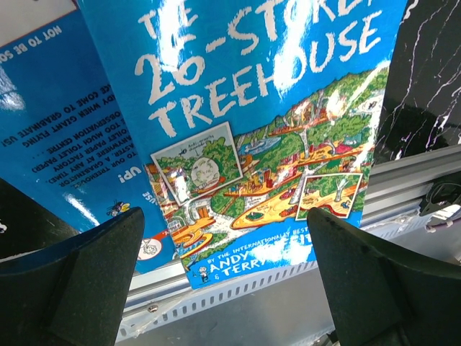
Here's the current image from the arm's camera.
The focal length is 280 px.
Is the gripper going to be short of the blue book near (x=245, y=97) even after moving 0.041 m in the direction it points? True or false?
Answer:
false
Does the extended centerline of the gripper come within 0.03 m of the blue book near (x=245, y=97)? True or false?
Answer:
false
